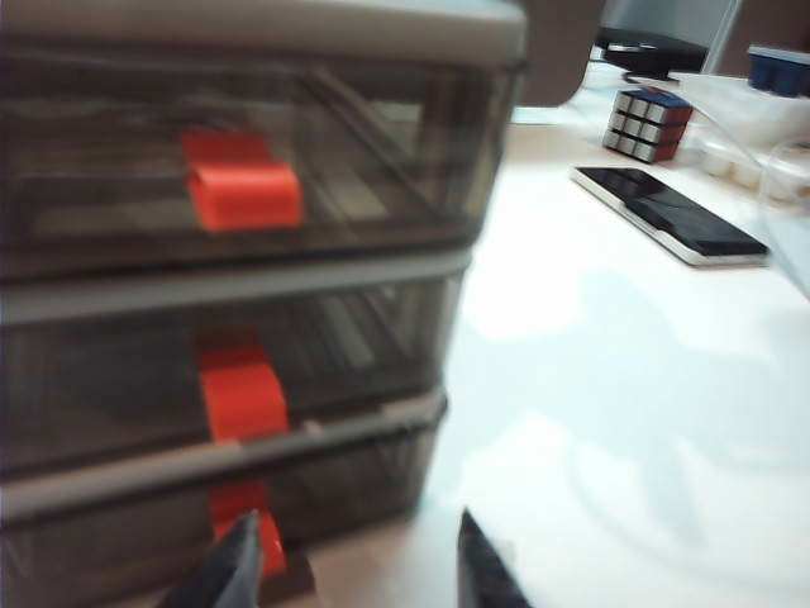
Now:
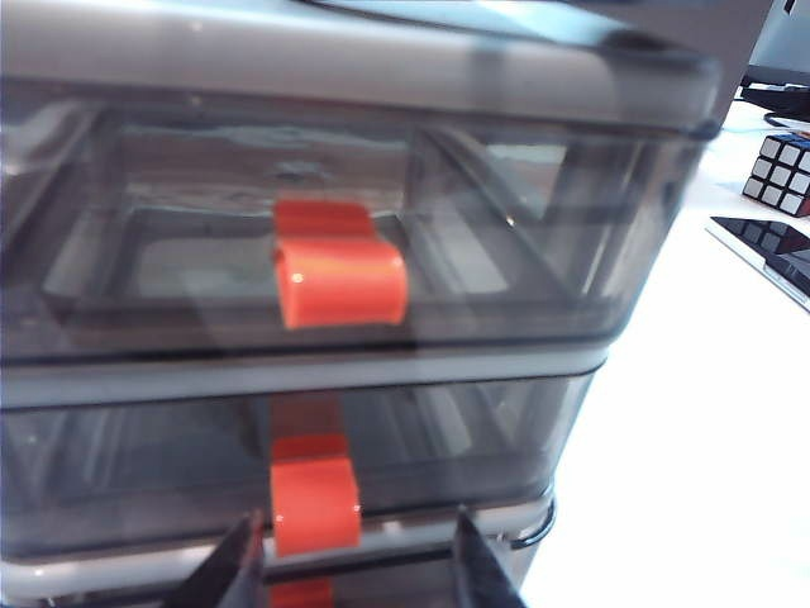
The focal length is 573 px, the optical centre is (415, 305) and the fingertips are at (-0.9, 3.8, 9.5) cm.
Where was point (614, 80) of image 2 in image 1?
[448, 26]
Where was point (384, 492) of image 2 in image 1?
[301, 396]
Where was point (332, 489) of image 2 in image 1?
[257, 385]
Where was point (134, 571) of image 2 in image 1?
[76, 486]
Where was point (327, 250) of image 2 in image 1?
[233, 166]
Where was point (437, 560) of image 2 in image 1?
[351, 450]
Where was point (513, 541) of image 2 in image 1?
[415, 428]
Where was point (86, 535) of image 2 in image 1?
[30, 456]
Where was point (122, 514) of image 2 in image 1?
[62, 436]
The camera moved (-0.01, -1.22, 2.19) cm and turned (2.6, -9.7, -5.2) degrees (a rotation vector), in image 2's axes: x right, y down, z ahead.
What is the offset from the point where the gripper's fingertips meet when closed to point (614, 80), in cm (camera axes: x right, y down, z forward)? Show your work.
Same point in image 1: (448, 26)
Lens distortion: small
With the camera's turn undone = (448, 26) rotated by (-2.6, 9.7, 5.2) degrees = (570, 59)
Parallax in x = 570 − 614 = -44 px
Pixels from centre = 570 − 415 = 155 px
Depth = (focal length × move right − pixels from centre × move ahead) ÷ parallax = (573 × (-0.01) − 155 × 2.19) ÷ (-44) = (-5.73 − 339.45) ÷ (-44) = -345.18 ÷ (-44) = 7.8 cm
Right of the camera = (x − centre x) × depth ÷ focal length = (614 − 415) × 7.8 ÷ 573 = 2.7 cm
Down from the camera = (y − centre y) × depth ÷ focal length = (80 − 305) × 7.8 ÷ 573 = -3.1 cm
Offset = (right, down, depth) − fingertips = (2.7, -3.1, 7.8) − (-0.9, 3.8, 9.5) = (3.6, -6.9, -1.7) cm
Between the fingers? no
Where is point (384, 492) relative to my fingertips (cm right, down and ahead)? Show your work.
Same point in image 1: (301, 396)
Lens distortion: small
With the camera's turn undone = (301, 396) rotated by (-2.6, 9.7, 5.2) degrees = (390, 415)
Parallax in y = 415 − 492 = -77 px
Pixels from centre = 415 − 305 = 110 px
Depth = (focal length × move down − pixels from centre × move ahead) ÷ parallax = (573 × (-1.22) − 110 × 2.19) ÷ (-77) = (-699.06 − 240.9) ÷ (-77) = -939.96 ÷ (-77) = 12.2 cm
Right of the camera = (x − centre x) × depth ÷ focal length = (384 − 415) × 12.2 ÷ 573 = -0.7 cm
Down from the camera = (y − centre y) × depth ÷ focal length = (492 − 305) × 12.2 ÷ 573 = 4.0 cm
Offset = (right, down, depth) − fingertips = (-0.7, 4.0, 12.2) − (-0.9, 3.8, 9.5) = (0.2, 0.2, 2.7) cm
Between the fingers? no
